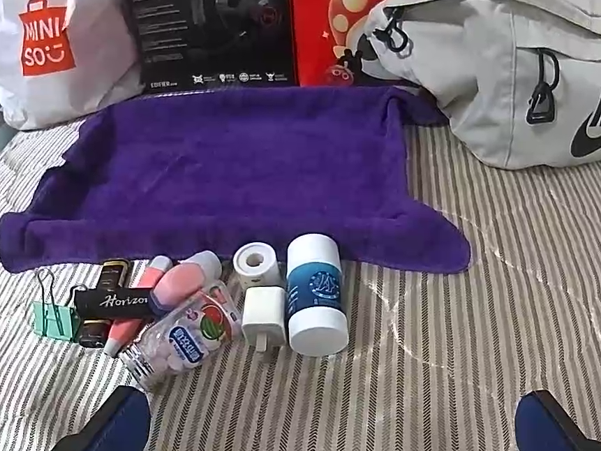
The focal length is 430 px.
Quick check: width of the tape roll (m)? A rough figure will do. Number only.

0.03

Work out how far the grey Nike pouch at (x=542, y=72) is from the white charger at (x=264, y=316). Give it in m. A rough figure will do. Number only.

0.30

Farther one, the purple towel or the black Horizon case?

purple towel

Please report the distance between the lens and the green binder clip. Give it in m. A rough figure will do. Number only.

0.27

